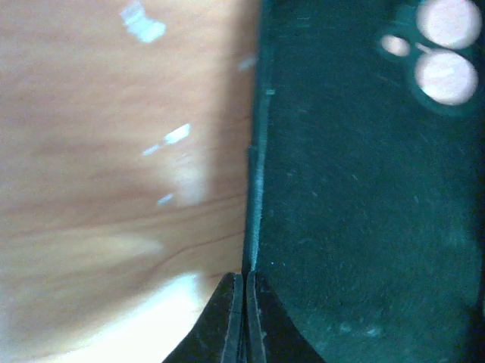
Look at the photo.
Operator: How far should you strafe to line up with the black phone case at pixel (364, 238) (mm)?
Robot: 49 mm to the right
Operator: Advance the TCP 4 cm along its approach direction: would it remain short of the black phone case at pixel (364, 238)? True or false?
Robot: false
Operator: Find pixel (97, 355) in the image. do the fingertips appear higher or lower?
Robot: higher
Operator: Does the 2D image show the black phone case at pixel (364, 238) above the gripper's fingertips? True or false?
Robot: true
